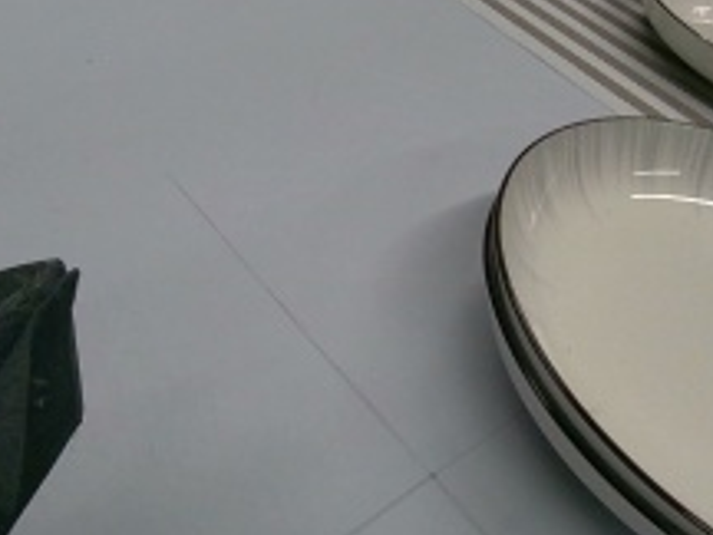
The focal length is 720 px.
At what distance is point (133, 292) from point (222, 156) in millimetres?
74

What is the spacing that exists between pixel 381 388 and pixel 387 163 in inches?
4.21

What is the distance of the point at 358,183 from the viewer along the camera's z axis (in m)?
0.27

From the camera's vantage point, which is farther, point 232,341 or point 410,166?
point 410,166

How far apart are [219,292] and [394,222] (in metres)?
0.07

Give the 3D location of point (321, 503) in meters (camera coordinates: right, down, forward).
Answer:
(-0.009, 0.058, 0.178)

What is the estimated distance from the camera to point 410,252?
0.25 meters

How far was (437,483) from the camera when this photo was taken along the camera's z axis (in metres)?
0.19

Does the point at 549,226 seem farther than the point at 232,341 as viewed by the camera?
Yes

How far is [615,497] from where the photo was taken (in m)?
0.16

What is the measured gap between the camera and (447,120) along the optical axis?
31.3cm

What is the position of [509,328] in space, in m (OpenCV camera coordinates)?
(0.039, 0.016, 0.184)

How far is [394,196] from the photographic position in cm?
26.9

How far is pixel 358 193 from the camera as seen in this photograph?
0.27 meters

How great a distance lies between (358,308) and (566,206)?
0.270 ft

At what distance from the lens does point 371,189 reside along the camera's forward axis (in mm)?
269

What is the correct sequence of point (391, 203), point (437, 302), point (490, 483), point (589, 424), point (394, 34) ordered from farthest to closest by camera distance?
point (394, 34) > point (391, 203) > point (437, 302) > point (490, 483) > point (589, 424)

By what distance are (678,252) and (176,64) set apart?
21.2 centimetres

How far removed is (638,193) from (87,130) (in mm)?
204

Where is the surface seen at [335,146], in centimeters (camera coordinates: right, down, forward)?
(-0.9, -4.8, 28.3)

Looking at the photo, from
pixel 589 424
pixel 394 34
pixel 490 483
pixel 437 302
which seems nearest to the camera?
pixel 589 424

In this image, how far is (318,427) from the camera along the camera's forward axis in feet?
0.63

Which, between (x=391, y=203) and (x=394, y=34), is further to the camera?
(x=394, y=34)
